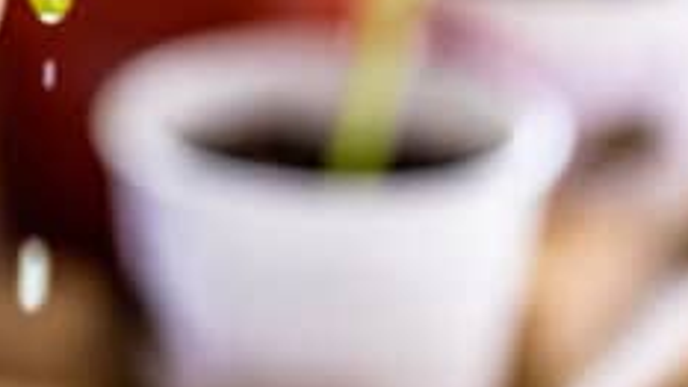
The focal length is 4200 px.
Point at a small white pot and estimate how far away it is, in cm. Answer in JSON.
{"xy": [326, 243], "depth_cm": 67.5}
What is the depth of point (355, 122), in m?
0.730
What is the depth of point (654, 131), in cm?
76.6
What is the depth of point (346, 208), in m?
0.673
